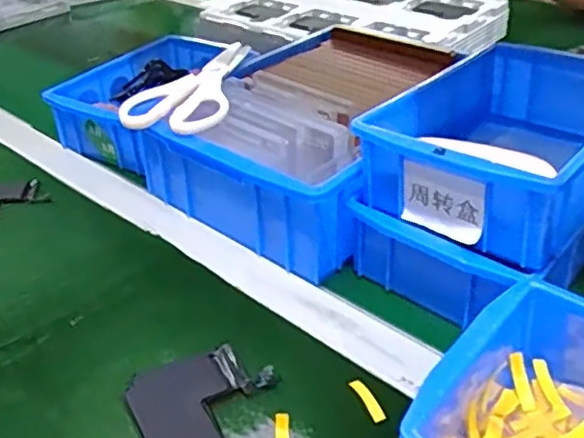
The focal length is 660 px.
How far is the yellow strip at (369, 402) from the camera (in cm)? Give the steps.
Edge pixels: (354, 380), (383, 422)
Real span ≈ 2.9 cm
Span in the image = √((383 - 354)² + (422 - 380)²) = 51 px
Distance from the camera = focal length · real span / span in the image = 660 · 2.9 / 51 = 37.5 cm
